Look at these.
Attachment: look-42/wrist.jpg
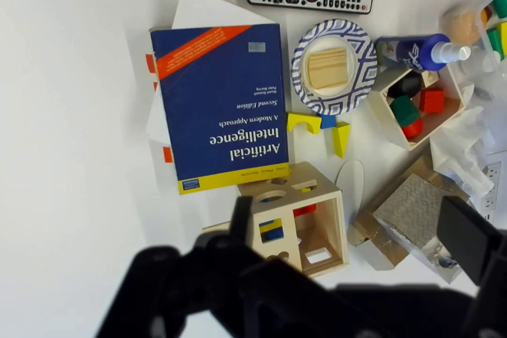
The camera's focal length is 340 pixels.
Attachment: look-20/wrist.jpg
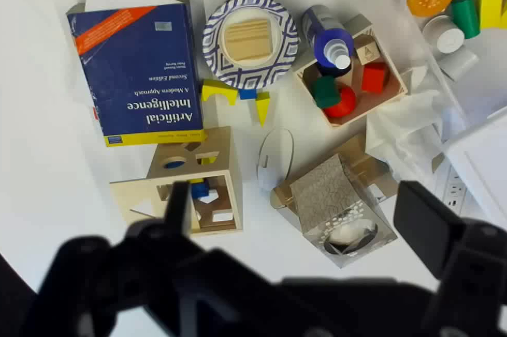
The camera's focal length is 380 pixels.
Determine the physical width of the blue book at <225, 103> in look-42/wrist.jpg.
About 18.1 centimeters
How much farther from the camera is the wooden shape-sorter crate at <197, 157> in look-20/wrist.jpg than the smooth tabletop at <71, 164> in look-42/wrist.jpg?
11.2 centimeters
